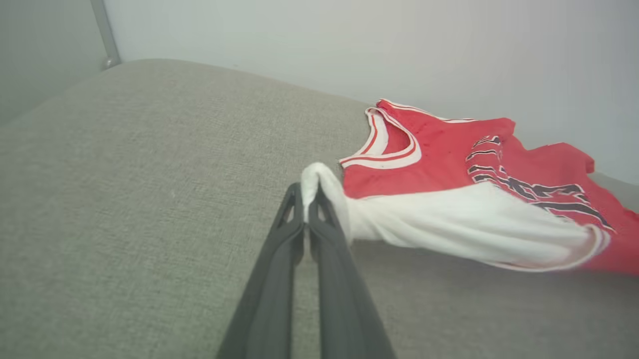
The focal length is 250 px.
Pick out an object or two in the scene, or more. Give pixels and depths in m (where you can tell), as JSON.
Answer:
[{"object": "metal post", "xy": [105, 34], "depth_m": 0.515}, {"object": "white sleeve", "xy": [449, 224]}]

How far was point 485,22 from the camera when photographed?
430 millimetres

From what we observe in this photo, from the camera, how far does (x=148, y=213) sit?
0.173m

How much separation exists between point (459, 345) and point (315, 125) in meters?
0.242

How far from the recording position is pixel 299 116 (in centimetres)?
30.9

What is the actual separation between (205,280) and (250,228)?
0.147 feet

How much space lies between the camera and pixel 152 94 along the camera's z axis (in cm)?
28.4

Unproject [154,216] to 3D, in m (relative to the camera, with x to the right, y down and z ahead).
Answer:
(-0.116, 0.032, 0.172)

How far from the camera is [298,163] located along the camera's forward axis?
0.240 meters

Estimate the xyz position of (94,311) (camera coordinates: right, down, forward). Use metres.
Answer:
(-0.122, 0.077, 0.128)

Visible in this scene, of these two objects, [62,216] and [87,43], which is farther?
[87,43]

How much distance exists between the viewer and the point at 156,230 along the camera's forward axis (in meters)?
0.166

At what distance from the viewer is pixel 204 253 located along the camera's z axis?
16.2 cm

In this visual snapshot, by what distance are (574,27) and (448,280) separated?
1.814ft

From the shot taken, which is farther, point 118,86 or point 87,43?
point 87,43

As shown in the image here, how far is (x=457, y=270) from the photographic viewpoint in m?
0.191

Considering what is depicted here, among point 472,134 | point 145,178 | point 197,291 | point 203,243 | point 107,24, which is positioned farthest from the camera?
point 107,24

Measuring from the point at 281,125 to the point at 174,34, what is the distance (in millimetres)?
427
